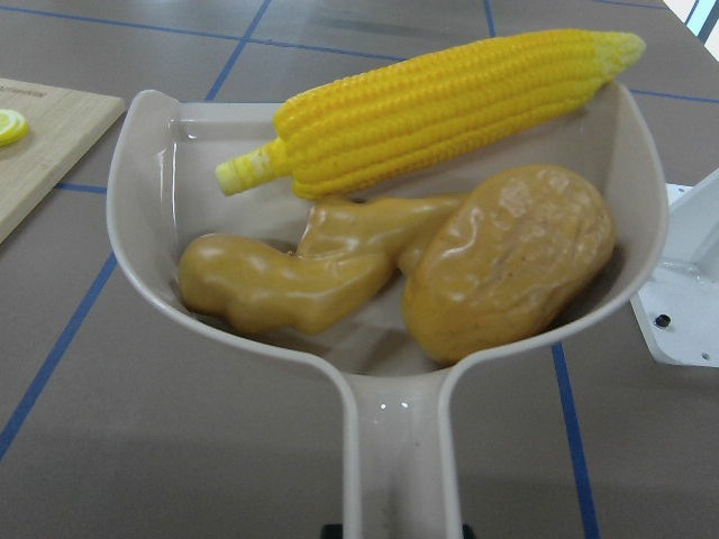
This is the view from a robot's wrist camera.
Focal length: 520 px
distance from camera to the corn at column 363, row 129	20.5cm
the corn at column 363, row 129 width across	4.2cm
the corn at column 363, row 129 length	19.4cm
